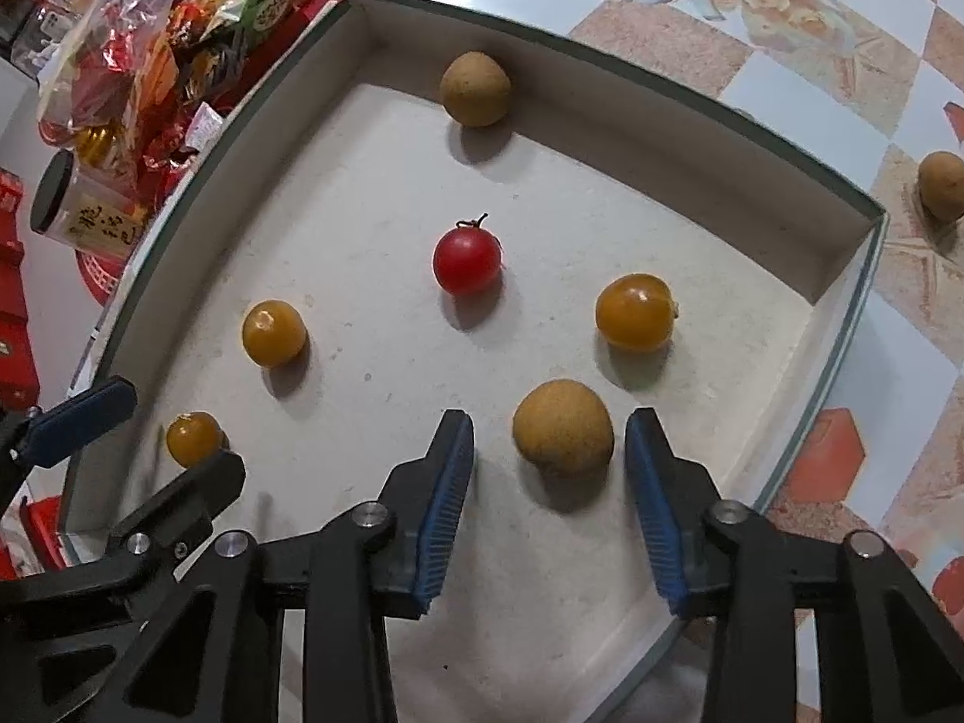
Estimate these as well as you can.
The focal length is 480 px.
the red tomato at x=466, y=255 grasp width - 20 mm
the small brown fruit at x=474, y=91 distance from lens - 144 mm
